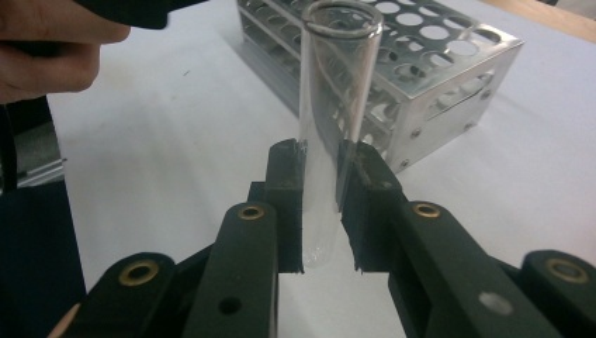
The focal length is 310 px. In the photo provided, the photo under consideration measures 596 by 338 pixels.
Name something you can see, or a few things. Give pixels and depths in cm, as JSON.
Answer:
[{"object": "upright tube", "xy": [331, 133], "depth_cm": 7.4}]

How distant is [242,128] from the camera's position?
26.4 cm

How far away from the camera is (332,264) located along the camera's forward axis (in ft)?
0.61

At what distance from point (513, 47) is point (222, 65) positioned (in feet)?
0.84

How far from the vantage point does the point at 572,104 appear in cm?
26.1

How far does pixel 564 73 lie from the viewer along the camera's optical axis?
0.944ft

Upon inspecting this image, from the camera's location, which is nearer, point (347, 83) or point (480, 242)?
point (347, 83)

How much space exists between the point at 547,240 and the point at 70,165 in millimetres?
350

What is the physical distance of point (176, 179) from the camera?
23.3 cm

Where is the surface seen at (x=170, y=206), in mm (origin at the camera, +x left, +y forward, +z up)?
(91, 218, -27)

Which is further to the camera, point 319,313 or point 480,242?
point 480,242

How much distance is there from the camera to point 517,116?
0.841 feet

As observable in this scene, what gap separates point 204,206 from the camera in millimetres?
217

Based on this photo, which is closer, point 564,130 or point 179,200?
point 179,200

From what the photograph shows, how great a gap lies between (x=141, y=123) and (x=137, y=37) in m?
0.16

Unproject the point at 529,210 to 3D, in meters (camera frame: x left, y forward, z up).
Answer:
(-0.154, 0.202, -0.028)

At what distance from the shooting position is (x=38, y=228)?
258 millimetres

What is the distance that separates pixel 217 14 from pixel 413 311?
0.42 m
